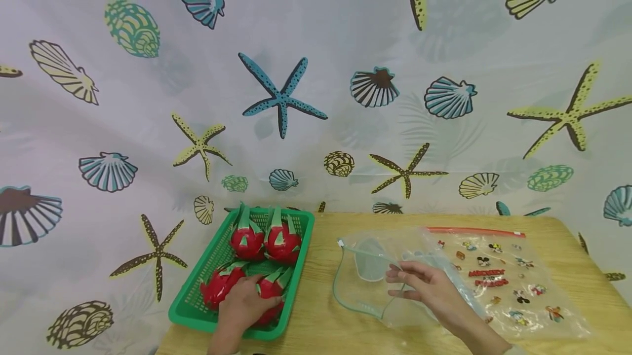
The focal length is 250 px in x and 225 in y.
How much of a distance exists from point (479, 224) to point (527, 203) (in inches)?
5.41

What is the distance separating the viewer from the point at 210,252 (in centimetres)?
63.3

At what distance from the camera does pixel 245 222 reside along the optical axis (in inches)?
26.91

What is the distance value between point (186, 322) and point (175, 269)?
0.478 ft

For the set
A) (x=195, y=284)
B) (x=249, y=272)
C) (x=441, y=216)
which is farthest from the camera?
(x=441, y=216)

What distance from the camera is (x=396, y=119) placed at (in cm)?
54.3

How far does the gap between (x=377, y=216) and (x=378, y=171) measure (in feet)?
0.66

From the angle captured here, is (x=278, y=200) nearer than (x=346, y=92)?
No

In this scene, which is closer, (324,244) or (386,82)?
(386,82)

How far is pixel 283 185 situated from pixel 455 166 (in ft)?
1.51

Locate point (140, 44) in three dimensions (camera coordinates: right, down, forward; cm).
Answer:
(-33.3, -28.1, 47.4)

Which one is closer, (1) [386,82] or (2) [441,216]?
(1) [386,82]

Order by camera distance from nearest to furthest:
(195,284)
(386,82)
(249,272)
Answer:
(386,82)
(195,284)
(249,272)

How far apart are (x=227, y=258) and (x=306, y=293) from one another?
24.1 centimetres

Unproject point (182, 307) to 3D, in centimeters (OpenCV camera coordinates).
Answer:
(-29.0, 31.9, 54.7)

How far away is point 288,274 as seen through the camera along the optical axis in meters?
0.62

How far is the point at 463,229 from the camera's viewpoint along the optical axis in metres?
0.69

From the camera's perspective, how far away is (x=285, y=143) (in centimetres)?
62.7

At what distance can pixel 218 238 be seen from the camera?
0.67 m

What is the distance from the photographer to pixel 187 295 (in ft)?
1.88

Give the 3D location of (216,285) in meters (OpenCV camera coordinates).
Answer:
(-0.221, 0.270, 0.558)

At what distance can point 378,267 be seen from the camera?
602 millimetres

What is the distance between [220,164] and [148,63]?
31.5 cm
